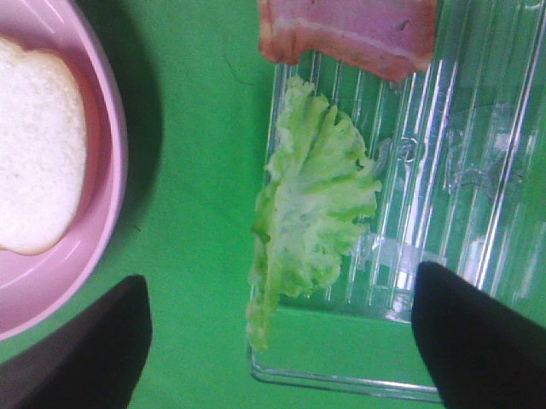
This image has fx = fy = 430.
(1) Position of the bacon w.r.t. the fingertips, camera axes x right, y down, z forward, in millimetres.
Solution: [49, -98, 69]
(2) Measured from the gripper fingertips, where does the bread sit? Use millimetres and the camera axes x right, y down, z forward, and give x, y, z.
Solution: [-98, -62, 65]
